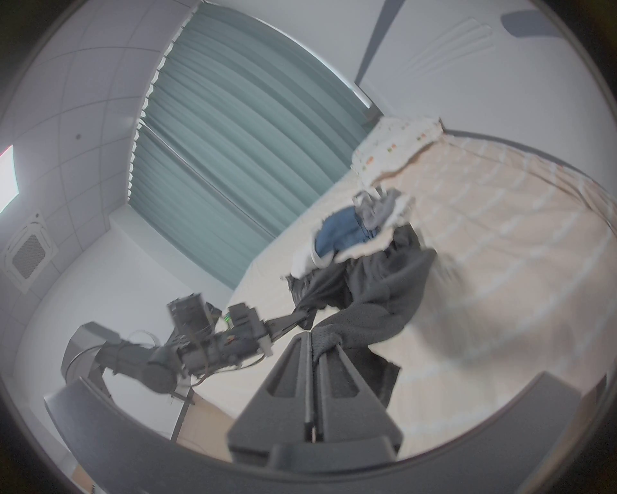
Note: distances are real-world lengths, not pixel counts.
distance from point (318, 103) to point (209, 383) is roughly 7.1 ft
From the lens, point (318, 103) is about 3.9 ft away.
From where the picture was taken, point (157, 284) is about 7.3 ft away.
